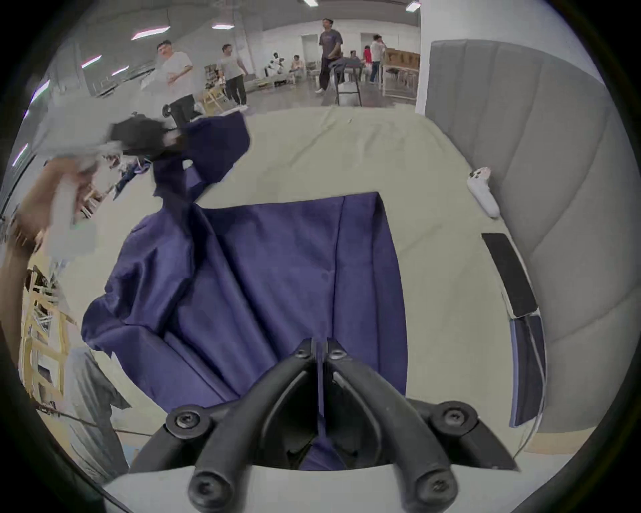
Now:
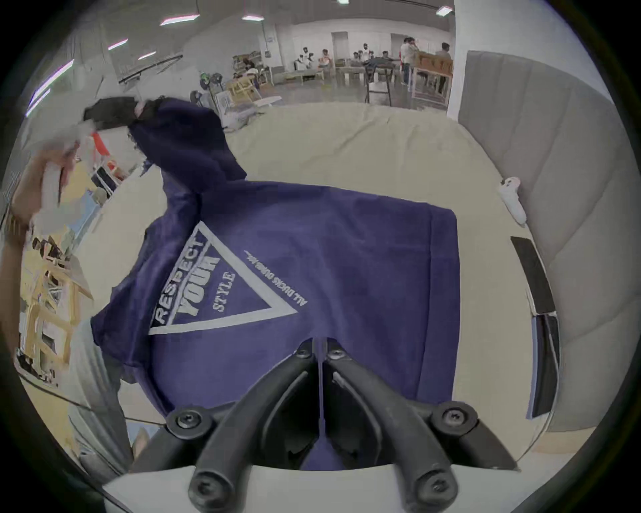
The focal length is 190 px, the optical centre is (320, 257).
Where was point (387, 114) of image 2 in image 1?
[350, 114]
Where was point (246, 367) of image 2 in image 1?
[210, 392]
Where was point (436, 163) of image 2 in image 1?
[399, 160]
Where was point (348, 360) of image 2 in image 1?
on the gripper
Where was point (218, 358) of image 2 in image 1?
[186, 384]
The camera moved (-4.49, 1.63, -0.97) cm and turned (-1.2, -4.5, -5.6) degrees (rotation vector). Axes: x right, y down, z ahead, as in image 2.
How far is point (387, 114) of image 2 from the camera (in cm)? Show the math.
In image 1: (350, 114)
Lens distortion: too large to triangulate
Depth by eye ≈ 56.3 cm
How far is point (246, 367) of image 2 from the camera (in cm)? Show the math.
In image 1: (210, 392)
Lens distortion: too large to triangulate
Depth by eye ≈ 18.0 cm
